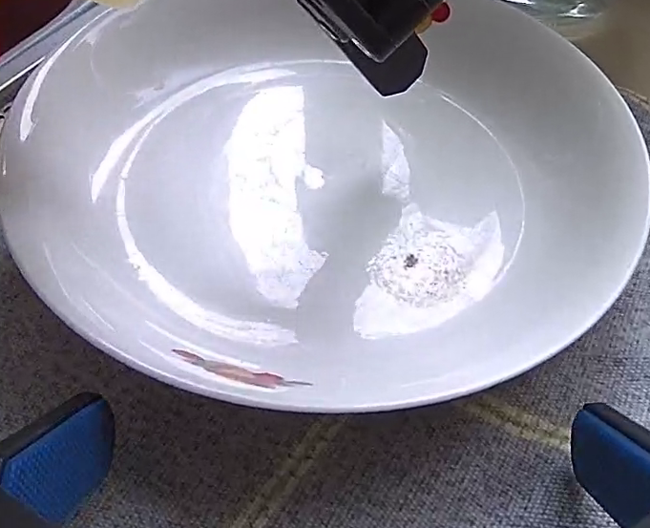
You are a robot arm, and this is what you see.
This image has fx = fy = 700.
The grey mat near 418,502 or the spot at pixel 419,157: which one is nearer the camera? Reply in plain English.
Between the spot at pixel 419,157 and the grey mat near 418,502, the nearer to the camera turns out to be the grey mat near 418,502.
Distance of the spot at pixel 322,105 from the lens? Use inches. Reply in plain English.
Looking through the camera, the spot at pixel 322,105 is about 9.3 inches away.
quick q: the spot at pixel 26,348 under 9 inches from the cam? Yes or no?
yes
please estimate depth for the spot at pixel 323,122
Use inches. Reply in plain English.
From the viewpoint of this photo, the spot at pixel 323,122 is 9.1 inches away.
